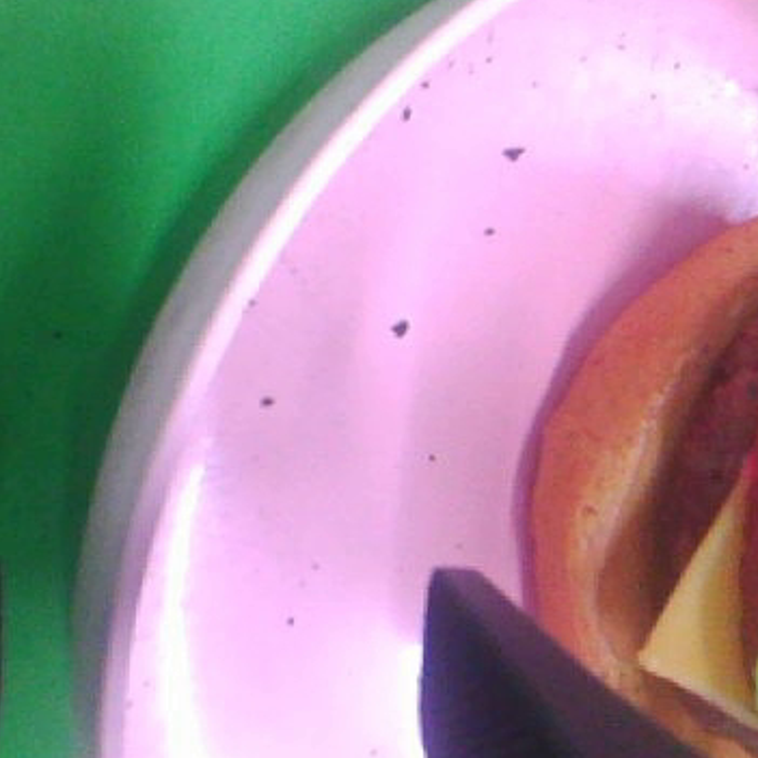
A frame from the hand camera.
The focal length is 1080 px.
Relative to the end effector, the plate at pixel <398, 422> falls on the right.
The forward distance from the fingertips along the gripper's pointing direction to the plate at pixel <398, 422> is 0.046 meters.
